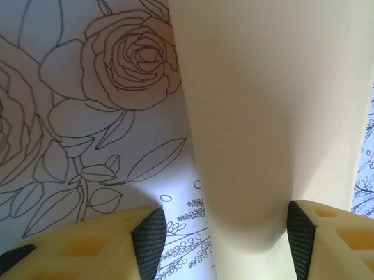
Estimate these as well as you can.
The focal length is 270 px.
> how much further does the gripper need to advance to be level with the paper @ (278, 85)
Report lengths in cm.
1.7 cm
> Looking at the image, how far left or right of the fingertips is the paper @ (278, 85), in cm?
right by 1.9 cm
